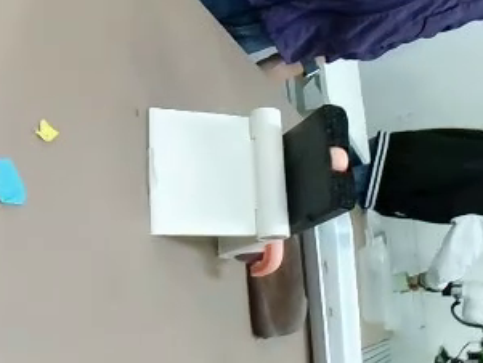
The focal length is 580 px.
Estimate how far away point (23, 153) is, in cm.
30.5
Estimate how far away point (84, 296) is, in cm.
34.5
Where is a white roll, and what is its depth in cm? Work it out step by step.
Pixel: (267, 124)
Endpoints: (263, 108), (273, 237)
Span in pixels = sqrt((273 - 263)**2 + (237 - 108)**2) = 129 px
Real span ~ 10.7 cm
Distance = focal length * real span / span in pixels = 580 * 10.7 / 129 = 48.1 cm
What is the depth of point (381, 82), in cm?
399.8
